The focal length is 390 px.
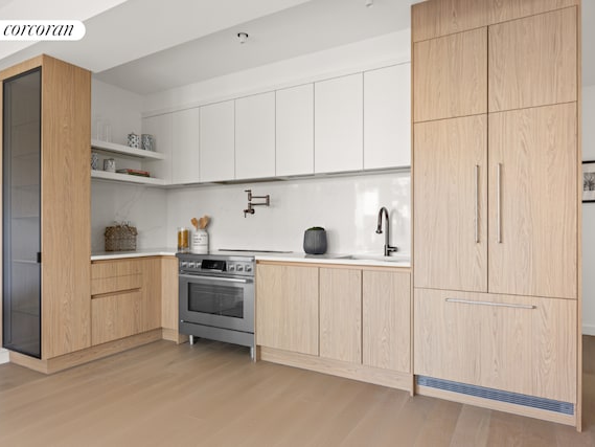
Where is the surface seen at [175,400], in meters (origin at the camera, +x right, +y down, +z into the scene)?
(-0.77, 1.12, 2.48)

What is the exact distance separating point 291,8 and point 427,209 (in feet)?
5.37

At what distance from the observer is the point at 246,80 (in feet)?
12.3

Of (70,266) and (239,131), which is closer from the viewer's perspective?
(70,266)

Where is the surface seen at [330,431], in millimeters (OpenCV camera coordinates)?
(182, 1123, 2098)

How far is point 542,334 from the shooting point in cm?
214

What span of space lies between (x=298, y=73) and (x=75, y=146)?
1934 mm

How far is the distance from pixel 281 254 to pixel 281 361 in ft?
2.84

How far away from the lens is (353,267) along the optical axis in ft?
9.08

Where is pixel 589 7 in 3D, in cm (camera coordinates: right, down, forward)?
(195, -144, 256)

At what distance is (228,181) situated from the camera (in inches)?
153

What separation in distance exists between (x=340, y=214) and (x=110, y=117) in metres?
2.58

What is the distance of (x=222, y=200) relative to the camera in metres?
4.19

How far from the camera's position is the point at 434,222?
2.44m

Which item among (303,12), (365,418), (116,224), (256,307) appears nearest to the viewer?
(365,418)

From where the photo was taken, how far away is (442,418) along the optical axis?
2.21 metres

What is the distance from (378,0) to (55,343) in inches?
131

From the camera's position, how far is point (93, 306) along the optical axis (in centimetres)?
322

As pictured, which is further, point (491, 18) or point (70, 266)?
point (70, 266)

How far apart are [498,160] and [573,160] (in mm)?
367

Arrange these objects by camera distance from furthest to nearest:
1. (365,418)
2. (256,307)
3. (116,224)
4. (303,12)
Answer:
(116,224) > (256,307) > (303,12) > (365,418)

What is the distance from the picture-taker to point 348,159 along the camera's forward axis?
3.15m

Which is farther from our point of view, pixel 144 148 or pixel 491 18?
pixel 144 148
